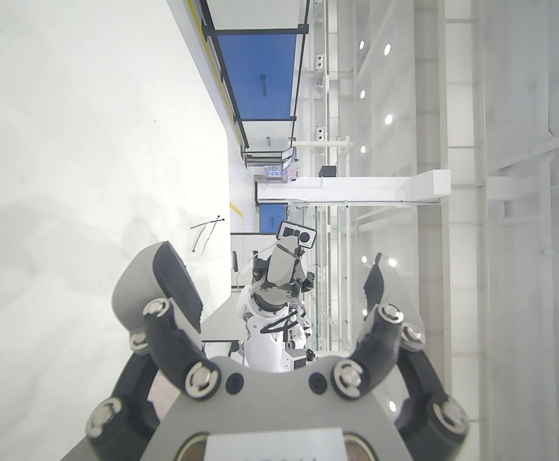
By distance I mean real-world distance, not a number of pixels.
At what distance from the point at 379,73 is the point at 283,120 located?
2.167m

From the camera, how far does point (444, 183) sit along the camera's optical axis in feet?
7.061

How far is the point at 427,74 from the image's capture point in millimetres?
2504

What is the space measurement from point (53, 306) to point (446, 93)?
133.35 inches

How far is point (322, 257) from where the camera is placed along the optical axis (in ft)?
15.263

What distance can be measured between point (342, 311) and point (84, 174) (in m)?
4.896

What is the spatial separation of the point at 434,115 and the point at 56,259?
11.747 feet

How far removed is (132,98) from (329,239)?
455.7cm

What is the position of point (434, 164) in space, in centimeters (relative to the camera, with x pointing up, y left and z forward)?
(98.9, -204.5, 250.0)

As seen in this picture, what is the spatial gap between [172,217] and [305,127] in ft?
14.606

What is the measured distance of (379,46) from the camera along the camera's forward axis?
3.283 metres

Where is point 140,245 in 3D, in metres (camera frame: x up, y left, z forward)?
(-0.005, 0.182, 0.274)

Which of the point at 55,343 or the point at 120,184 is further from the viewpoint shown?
the point at 120,184

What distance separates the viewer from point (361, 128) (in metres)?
3.871

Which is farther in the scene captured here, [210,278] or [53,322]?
[210,278]

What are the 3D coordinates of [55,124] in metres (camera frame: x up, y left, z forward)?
(0.099, 0.181, 0.158)

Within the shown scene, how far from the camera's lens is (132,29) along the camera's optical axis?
23.7 cm

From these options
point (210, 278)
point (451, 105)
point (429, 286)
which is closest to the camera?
point (210, 278)

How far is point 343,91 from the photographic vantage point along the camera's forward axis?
414.3cm

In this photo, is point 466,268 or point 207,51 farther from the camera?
point 466,268

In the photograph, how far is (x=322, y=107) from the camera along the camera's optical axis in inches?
159.62

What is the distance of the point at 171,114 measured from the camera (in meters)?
0.343

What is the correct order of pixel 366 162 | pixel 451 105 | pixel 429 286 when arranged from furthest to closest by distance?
pixel 366 162 → pixel 429 286 → pixel 451 105
